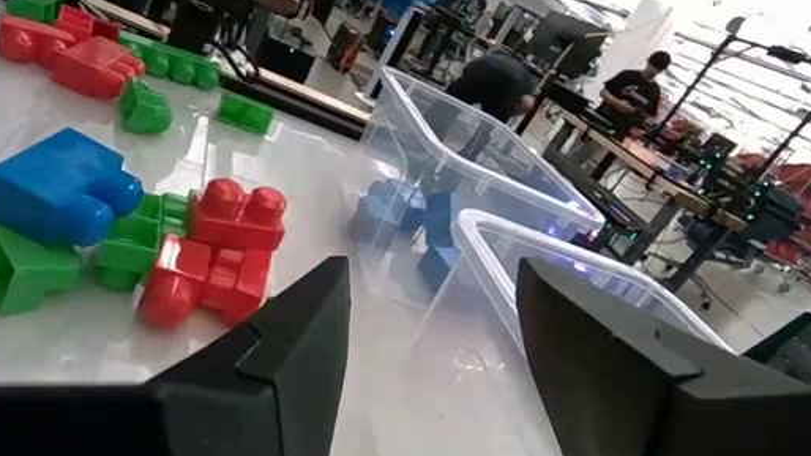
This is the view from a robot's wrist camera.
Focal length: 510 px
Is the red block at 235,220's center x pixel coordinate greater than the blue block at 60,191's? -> yes
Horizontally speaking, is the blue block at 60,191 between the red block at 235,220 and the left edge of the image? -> yes
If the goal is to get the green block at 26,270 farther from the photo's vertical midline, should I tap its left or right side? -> right
